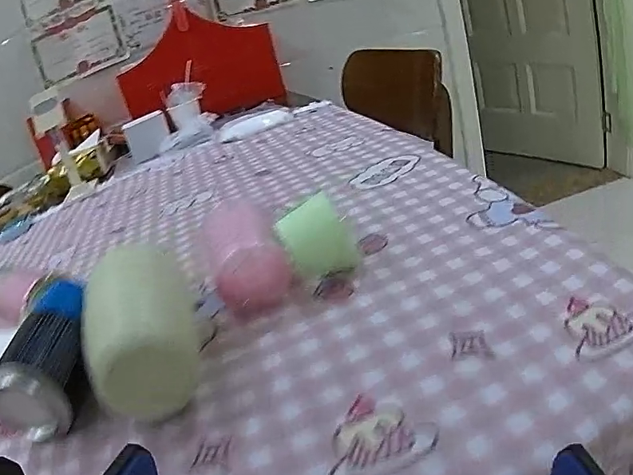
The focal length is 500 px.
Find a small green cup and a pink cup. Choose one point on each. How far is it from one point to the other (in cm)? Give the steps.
Small green cup: pixel (318, 235), depth: about 34.0 cm
Pink cup: pixel (246, 260), depth: about 33.0 cm
Difference in the image plane: about 5.2 cm
Depth difference = 34.0 - 33.0 = 1.0 cm
Total distance = sqrt(difference in the image plane^2 + depth difference^2) = sqrt(5.2^2 + 1.0^2) = 5.3 cm
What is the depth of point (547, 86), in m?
2.076
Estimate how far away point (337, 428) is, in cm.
24.8
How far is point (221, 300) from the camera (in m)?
0.349
